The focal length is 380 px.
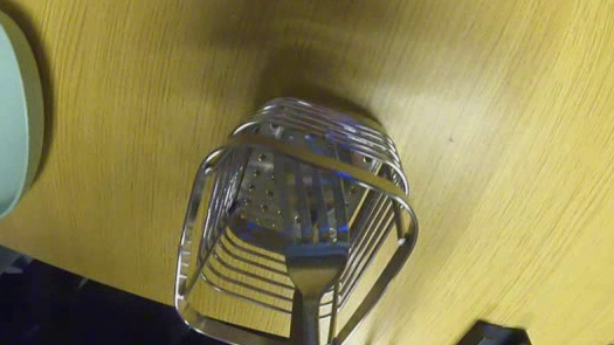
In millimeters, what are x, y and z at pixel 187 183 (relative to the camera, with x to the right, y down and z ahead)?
(-75, 5, 233)

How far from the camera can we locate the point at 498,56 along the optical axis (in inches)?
7.16

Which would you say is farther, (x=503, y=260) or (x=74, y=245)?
(x=74, y=245)

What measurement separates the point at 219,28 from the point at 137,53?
2.05 inches

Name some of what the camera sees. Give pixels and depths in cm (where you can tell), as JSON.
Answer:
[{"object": "wire cutlery holder", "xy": [219, 202]}, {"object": "desk", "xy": [558, 108], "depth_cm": 18.7}, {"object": "fork", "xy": [309, 285], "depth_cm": 14.5}]

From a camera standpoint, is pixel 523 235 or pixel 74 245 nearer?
pixel 523 235

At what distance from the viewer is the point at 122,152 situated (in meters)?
0.229

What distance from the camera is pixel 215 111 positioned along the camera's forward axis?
21.3 centimetres

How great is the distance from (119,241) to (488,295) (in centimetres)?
27.7

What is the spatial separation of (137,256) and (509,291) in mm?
280

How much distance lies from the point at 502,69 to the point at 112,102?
0.225 metres

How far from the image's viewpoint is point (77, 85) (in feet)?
0.697

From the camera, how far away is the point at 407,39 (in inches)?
7.34

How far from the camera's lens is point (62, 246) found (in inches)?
10.68

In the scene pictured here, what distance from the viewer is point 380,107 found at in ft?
0.666

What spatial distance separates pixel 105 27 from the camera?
0.644 feet

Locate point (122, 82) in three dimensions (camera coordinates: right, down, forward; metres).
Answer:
(-0.110, -0.068, 0.210)

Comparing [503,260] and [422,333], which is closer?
[503,260]
